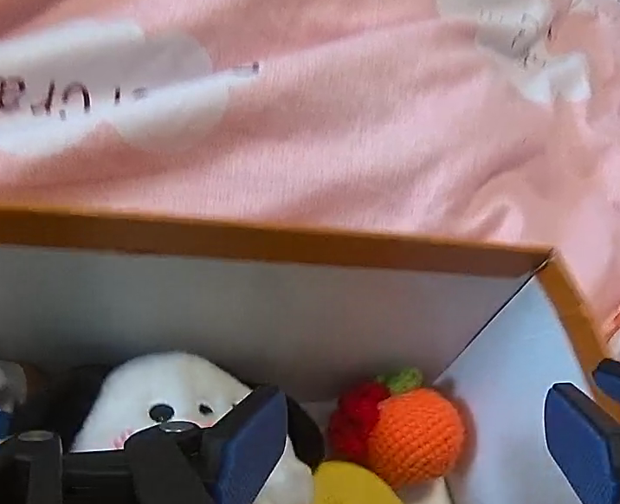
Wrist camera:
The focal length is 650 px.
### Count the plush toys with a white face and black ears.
There is one.

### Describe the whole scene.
An open box with a pale interior and an orange-brown rim sits on pink fabric with white patches and dark lettering. Inside are a white plush toy with black ears, an orange crocheted item beside a red one with a bit of green, and part of something yellow. Blue and black gripper parts show along the bottom of the view.

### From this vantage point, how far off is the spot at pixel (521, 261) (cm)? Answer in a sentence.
It's roughly 22.4 centimetres from the lens.

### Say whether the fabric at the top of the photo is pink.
Yes, the fabric is pink.

